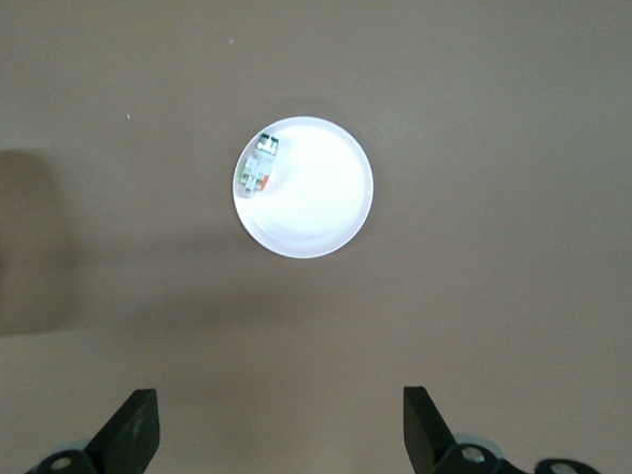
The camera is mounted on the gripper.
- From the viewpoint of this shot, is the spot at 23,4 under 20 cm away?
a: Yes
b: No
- b
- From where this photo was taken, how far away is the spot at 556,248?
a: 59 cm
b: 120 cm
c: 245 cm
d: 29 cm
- a
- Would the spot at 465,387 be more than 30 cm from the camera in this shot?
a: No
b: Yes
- b
